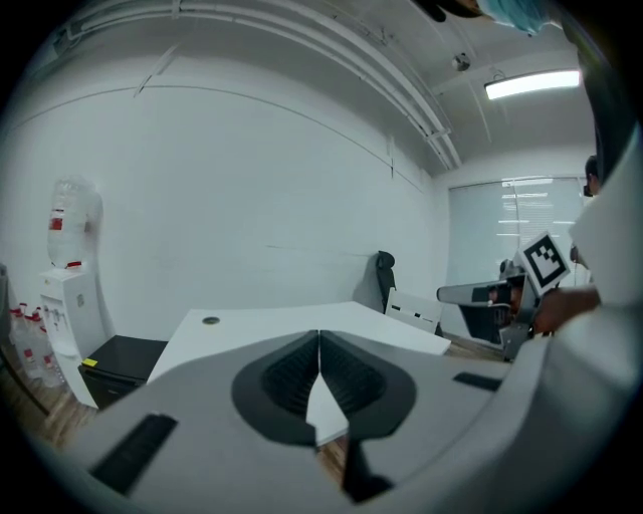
> Report the depth value at the surface at (441, 206). No need to be exact.
2083 mm, roughly.
> At what distance from the camera does the surface at (221, 314) appear? No need to be exact.
538 mm or so.
> Given the surface at (361, 187) and the surface at (454, 192), return the one closer to the camera.
Going with the surface at (361, 187).
> Kindly provide the distance between the surface at (221, 314) and the surface at (454, 192). No need to be exact.
approx 3226 mm
> Would you say the surface at (250, 189) or the surface at (318, 236) is farther from the camera?
The surface at (318, 236), I'd say.
> How much distance separates the camera from the surface at (324, 303)? No need to be exact.
Roughly 1147 mm from the viewpoint.
